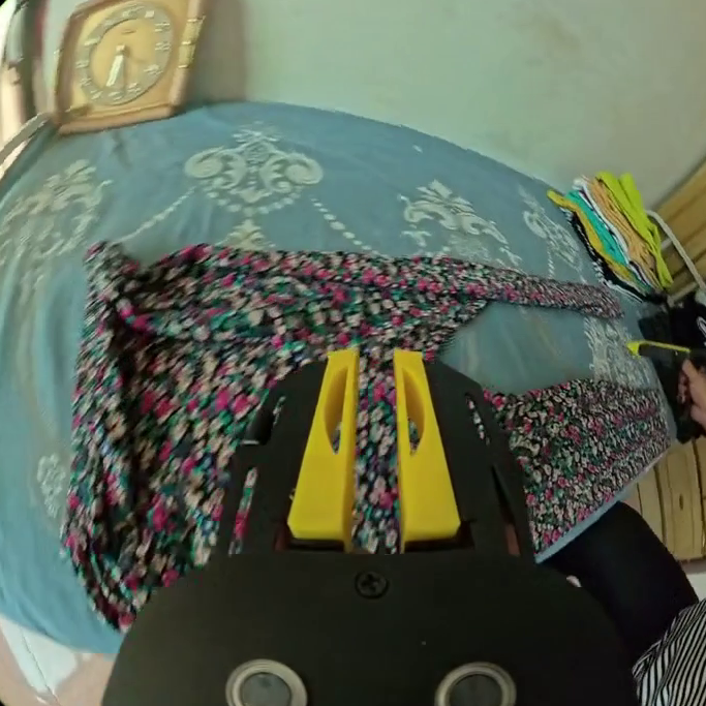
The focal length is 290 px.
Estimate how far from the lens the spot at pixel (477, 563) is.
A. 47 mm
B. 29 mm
A.
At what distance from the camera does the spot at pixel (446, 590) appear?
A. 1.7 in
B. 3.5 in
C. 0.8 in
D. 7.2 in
A.
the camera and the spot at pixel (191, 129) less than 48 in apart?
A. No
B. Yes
B.
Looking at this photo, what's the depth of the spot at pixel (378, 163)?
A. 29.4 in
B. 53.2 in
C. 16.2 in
A.
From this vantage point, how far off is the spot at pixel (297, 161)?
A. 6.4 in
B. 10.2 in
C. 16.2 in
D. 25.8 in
D.
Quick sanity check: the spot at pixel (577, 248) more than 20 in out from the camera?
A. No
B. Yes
B.
